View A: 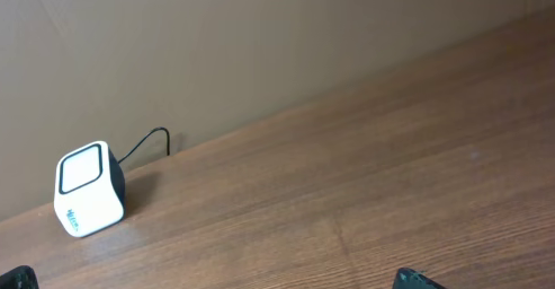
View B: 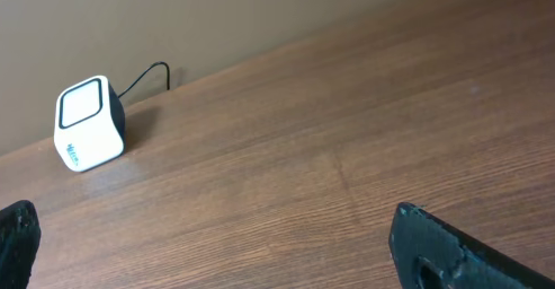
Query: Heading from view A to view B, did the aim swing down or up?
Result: Down.
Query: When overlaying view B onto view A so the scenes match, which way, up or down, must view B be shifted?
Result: Down.
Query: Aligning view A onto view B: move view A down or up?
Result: Up.
